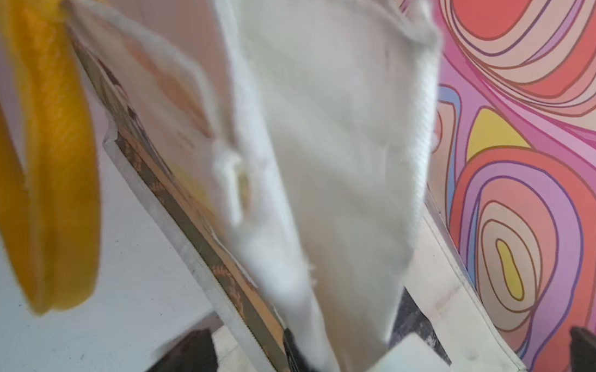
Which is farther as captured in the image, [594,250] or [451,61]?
[451,61]

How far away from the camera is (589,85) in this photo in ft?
1.258

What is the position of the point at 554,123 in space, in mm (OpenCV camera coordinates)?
(352, -79, 433)

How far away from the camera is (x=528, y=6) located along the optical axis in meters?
0.431

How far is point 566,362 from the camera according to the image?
0.494 meters

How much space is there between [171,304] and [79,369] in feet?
0.248

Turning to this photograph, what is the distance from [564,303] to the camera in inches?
18.81

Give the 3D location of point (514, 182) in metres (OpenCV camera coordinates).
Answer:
(0.332, -0.003, 0.507)

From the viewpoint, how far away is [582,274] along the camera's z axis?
0.445m

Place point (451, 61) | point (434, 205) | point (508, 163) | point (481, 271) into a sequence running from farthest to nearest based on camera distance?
point (434, 205) > point (481, 271) > point (451, 61) > point (508, 163)

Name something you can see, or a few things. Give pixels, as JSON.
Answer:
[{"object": "cream stitched canvas panel", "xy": [332, 118]}]

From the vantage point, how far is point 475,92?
0.534m

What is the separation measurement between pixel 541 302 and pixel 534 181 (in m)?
0.178

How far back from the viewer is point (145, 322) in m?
0.400

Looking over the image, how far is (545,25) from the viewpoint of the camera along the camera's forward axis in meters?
0.416

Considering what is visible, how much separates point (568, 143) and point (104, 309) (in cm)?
55.0

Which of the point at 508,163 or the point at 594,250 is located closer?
the point at 594,250

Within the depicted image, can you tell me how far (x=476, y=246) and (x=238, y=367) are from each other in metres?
0.422
